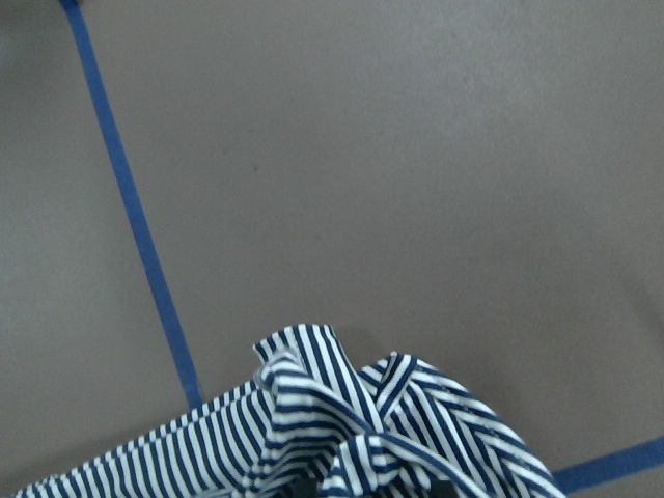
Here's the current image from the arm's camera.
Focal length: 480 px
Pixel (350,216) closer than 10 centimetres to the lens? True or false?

False

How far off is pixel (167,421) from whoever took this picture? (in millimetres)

~245 millimetres

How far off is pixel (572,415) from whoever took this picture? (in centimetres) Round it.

~20 centimetres

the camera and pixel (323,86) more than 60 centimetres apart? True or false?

False

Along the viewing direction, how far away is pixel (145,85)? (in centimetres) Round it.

~28 centimetres

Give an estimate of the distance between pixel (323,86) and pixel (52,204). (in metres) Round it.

~0.17 metres

